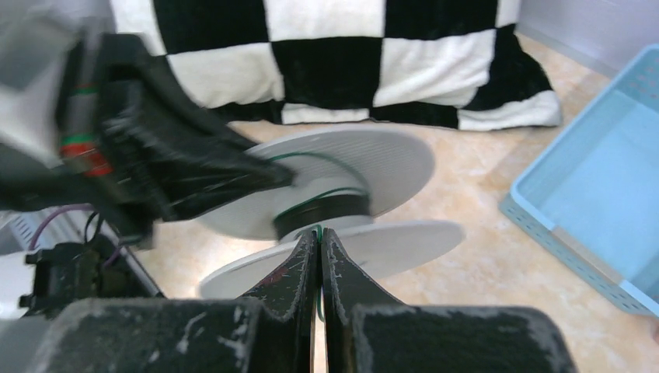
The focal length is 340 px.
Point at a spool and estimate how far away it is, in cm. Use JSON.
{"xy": [362, 166], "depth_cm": 23.5}
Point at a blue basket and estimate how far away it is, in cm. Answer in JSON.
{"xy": [582, 200], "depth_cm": 45.6}
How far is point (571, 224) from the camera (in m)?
0.448
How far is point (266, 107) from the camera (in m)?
0.565
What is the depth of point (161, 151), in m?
0.144
